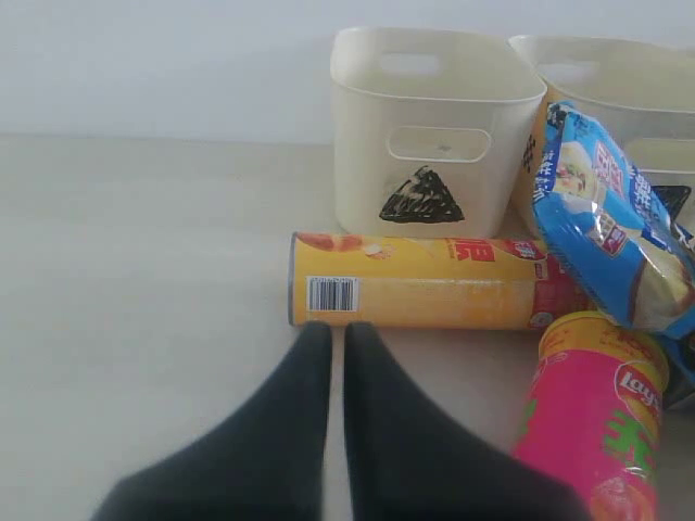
Tell me whether the pink can seen at 592,413 or the yellow chip can seen at 424,282 is closer to the end effector's fingertips. -> The pink can.
Please report the left/right offset of the blue-and-white bag seen at 608,217 from the gripper. -> Right 0.126 m.
Estimate the distance from the camera to the blue-and-white bag seen at 608,217. -> 0.262 m.
